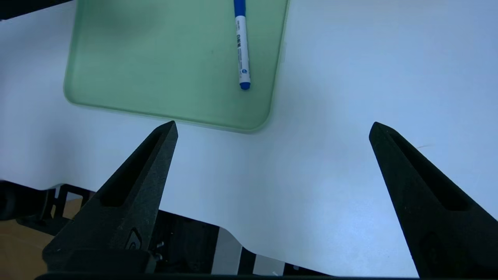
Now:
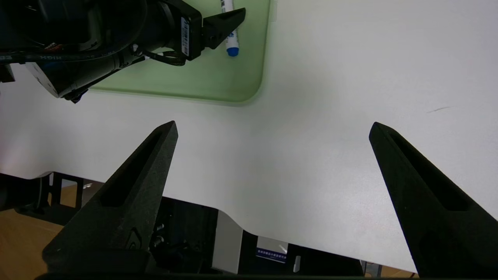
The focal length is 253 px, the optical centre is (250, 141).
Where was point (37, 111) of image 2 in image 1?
[58, 126]
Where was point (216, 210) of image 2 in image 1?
[217, 230]
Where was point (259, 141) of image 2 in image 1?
[264, 166]
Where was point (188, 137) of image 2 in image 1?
[198, 159]
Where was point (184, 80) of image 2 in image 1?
[199, 107]
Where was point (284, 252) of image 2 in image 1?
[280, 274]
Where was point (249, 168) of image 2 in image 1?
[253, 190]
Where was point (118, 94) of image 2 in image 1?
[137, 116]
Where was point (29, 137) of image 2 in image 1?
[47, 149]
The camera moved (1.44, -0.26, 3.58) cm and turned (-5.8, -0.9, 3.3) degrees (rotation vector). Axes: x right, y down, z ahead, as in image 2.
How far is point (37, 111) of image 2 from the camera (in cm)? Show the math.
Same point in image 1: (58, 126)
Lens distortion: small
With the camera's turn undone = (58, 126) rotated by (5.8, 0.9, -3.3) degrees = (61, 111)
Disparity in x = 61 - 37 = 24 px
Pixels from centre = 61 - 250 = -189 px
Depth = (focal length * move right - pixels from centre * move ahead) / disparity = (253 * 1.44 - (-189) * 3.58) / 24 = (364.32 - (-676.62)) / 24 = 1040.94 / 24 = 43.4 cm
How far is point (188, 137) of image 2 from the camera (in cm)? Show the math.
Same point in image 1: (198, 159)
Lens distortion: small
With the camera's turn undone = (198, 159) rotated by (5.8, 0.9, -3.3) degrees = (203, 136)
Disparity in x = 203 - 188 = 15 px
Pixels from centre = 203 - 250 = -47 px
Depth = (focal length * move right - pixels from centre * move ahead) / disparity = (253 * 1.44 - (-47) * 3.58) / 15 = (364.32 - (-168.26)) / 15 = 532.58 / 15 = 35.5 cm
